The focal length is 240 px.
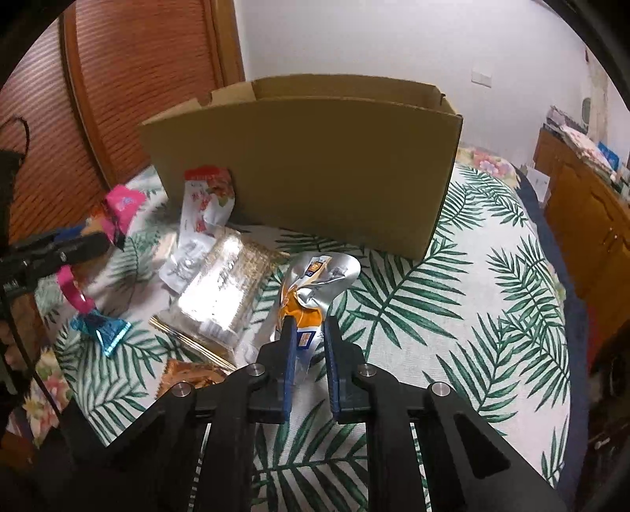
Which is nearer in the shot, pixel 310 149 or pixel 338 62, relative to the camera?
pixel 310 149

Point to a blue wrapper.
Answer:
(102, 327)

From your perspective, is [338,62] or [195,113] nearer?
[195,113]

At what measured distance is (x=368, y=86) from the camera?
27.9cm

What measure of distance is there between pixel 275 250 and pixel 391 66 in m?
1.92

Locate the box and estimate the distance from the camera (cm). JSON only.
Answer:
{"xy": [315, 166], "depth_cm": 16.4}

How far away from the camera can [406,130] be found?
118 millimetres

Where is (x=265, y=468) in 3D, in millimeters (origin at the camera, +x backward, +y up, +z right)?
(-98, -117, -25)

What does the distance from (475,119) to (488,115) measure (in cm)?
12.0

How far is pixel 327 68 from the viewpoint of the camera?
4.840 ft

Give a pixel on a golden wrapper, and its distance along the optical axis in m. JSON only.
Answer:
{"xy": [189, 374], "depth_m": 0.124}

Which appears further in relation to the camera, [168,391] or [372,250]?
[372,250]

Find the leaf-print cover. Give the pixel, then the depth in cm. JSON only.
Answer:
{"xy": [453, 315], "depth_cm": 15.5}

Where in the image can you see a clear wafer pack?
(225, 284)

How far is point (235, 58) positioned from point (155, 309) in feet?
7.34

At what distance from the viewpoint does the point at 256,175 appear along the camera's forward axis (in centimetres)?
19.1

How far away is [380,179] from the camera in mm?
151

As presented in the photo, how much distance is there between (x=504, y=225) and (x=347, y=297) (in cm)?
21.9

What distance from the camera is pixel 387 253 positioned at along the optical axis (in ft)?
0.65

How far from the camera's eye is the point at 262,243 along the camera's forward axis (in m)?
0.22

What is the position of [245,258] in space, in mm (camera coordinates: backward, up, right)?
(-171, 2, -46)

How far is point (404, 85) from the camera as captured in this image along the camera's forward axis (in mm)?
256
